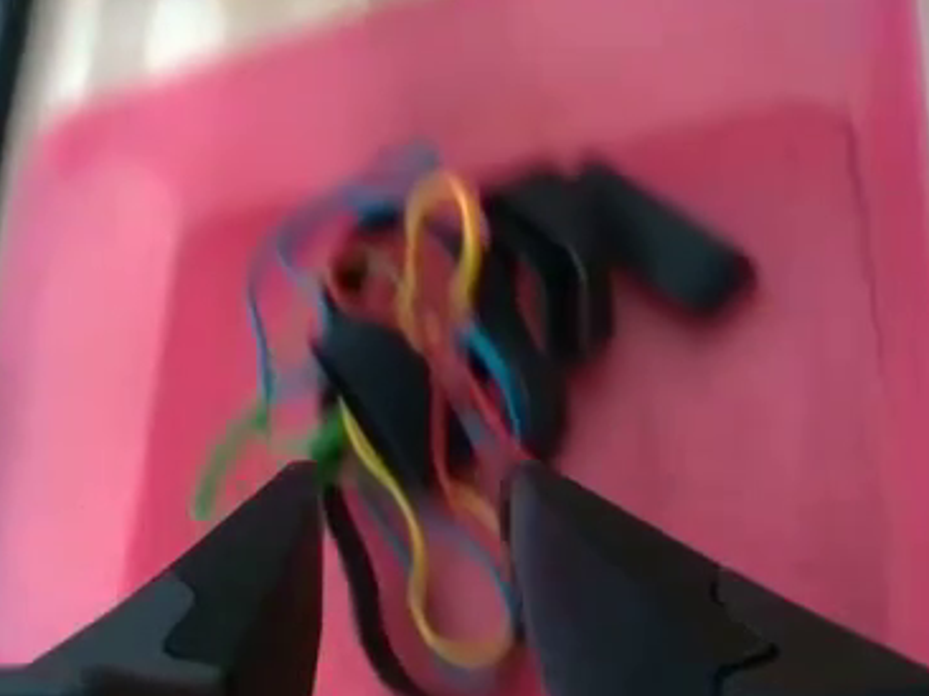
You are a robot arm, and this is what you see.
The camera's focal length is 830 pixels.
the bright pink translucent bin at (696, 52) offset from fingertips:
3 inches right; 2 inches up; 6 inches forward
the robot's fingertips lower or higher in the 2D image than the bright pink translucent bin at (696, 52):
lower
